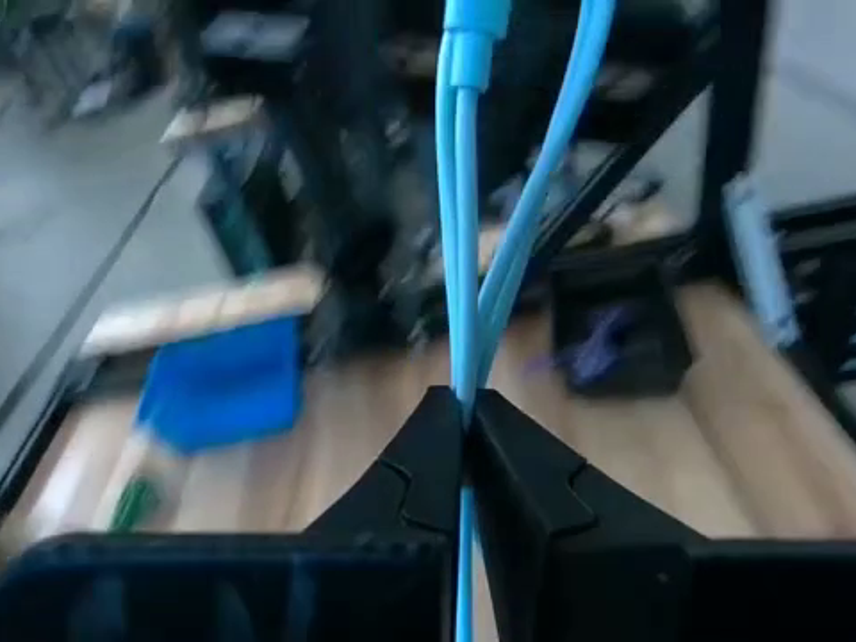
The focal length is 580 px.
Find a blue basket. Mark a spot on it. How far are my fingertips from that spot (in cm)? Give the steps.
Where the fingertips would meet: pixel (464, 427), depth ≈ 11.0 cm
Blue basket: pixel (205, 366), depth ≈ 62.4 cm
Forward = object depth − fingertip depth = 62.4 − 11.0 = 51.4 cm
Right of the fingertips ≈ -23.1 cm
Down from the fingertips ≈ 2.5 cm
Distance = √(forward² + right² + down²) = √(51.4² + (-23.1)² + 2.5²) = 56.4 cm
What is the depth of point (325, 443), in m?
0.543
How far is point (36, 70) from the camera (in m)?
4.862
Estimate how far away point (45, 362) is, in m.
2.466
